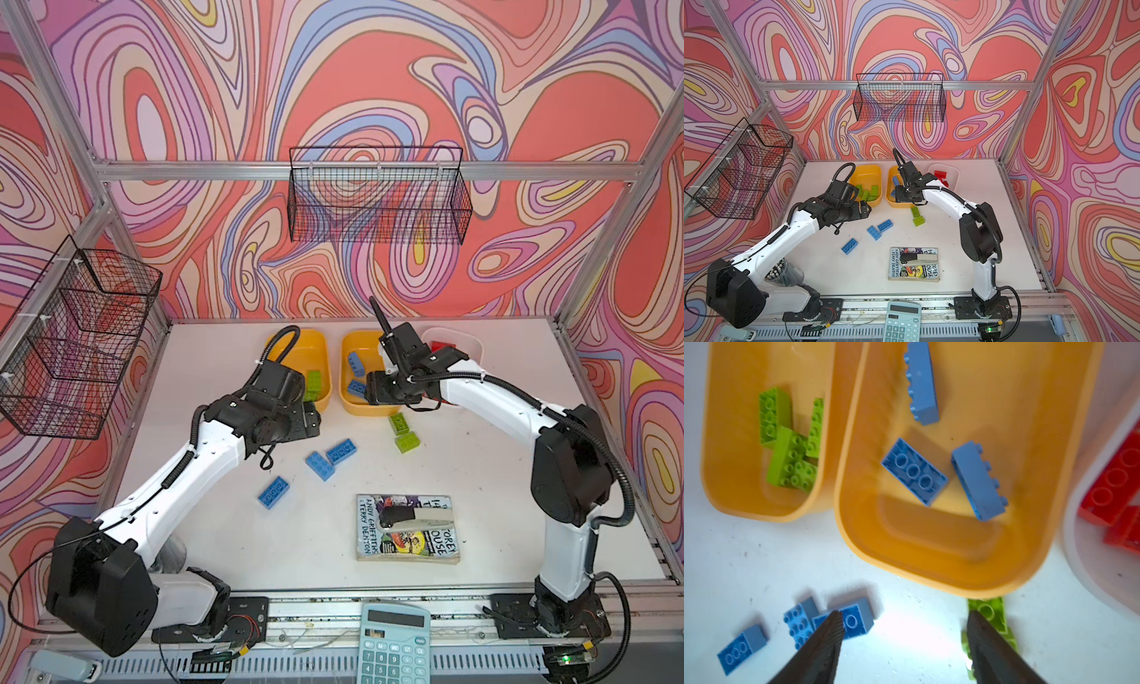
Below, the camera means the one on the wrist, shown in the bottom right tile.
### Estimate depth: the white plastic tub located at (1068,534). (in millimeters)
124 millimeters or so.

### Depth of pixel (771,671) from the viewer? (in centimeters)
Maybe 25.9 centimeters.

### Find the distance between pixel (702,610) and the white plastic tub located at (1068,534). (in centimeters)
~48.8 centimeters

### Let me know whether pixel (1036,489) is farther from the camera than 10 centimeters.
Yes

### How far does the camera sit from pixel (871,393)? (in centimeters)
The depth is 17.3 centimeters.

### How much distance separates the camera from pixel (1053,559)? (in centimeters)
It's 18.4 centimeters away.

